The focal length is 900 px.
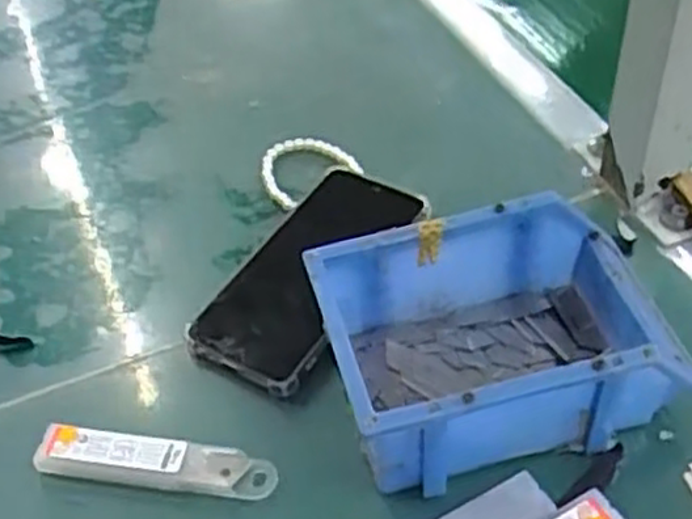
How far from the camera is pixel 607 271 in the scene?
490 millimetres

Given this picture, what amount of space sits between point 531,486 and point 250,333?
0.177 metres

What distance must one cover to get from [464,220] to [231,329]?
5.85 inches

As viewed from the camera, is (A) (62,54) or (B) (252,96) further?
(A) (62,54)

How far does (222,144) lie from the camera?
2.107ft

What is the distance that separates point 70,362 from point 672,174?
383mm

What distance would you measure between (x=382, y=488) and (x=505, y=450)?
0.065 m

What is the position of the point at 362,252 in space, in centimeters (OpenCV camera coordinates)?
(0.9, -0.4, 47.0)

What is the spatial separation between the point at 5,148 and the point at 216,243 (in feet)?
0.679

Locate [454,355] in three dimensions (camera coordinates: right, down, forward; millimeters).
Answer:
(60, 53, 497)

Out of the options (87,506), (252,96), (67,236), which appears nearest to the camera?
(87,506)

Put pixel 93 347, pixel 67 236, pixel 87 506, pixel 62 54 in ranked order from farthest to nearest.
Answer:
pixel 62 54, pixel 67 236, pixel 93 347, pixel 87 506

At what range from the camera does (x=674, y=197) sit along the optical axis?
0.564 m

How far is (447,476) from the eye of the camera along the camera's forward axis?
0.446 metres

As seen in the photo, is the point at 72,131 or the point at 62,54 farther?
the point at 62,54

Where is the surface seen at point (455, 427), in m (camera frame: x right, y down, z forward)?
(0.050, 0.077, 0.412)

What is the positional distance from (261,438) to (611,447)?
181 mm

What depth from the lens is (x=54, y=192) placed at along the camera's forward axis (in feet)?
2.049

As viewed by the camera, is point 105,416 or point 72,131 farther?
point 72,131

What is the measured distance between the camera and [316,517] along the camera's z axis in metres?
0.442

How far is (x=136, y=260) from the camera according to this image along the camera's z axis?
1.892ft

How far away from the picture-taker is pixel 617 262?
49.8cm

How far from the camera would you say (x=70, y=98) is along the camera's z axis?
0.697 m
